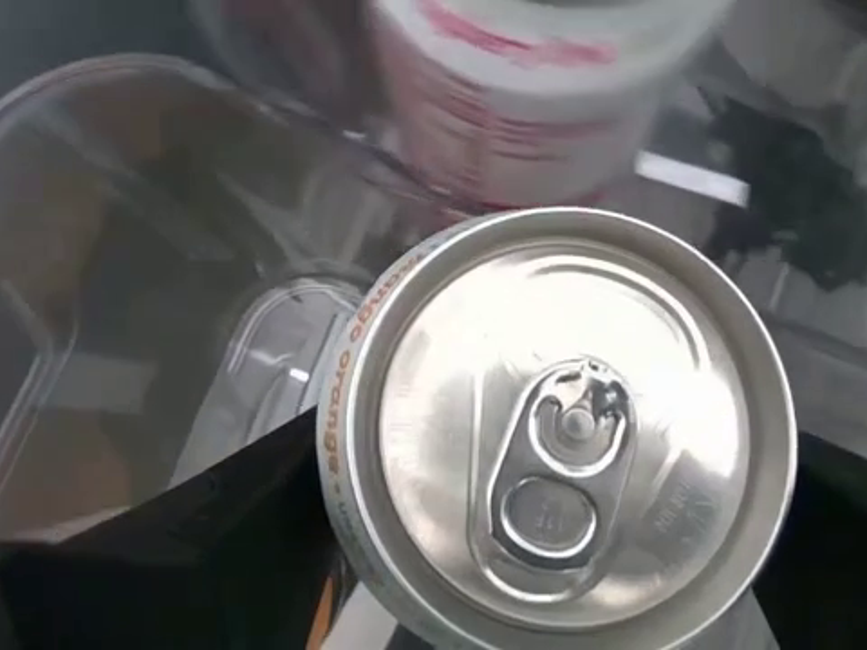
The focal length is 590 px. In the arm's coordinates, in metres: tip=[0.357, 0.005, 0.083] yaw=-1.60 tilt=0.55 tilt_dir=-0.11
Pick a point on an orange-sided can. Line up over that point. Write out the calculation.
Orange-sided can: pixel (559, 425)
Spot straight below the gripper: (535, 433)
Offset right in the picture ≈ -0.003 m
Offset up in the picture ≈ 0.000 m
Picture right, in the arm's axes = (cos(yaw), sin(yaw)) = (cos(-1.60), sin(-1.60)) = (-0.029, -1.000)
Picture up, in the arm's axes = (-sin(yaw), cos(yaw)) = (1.000, -0.029)
Move = offset right × picture right + offset up × picture up = -0.003 × (-0.029, -1.000) + 0.000 × (1.000, -0.029) = (0.000, 0.003) m
Goal = tip + move = (0.357, 0.005) + (0.000, 0.003) = (0.357, 0.008) m
Distance to move = √(0.000² + 0.003²) = 0.003 m
Lined up already (within 0.02 m)? 0.003 < 0.02, so yes
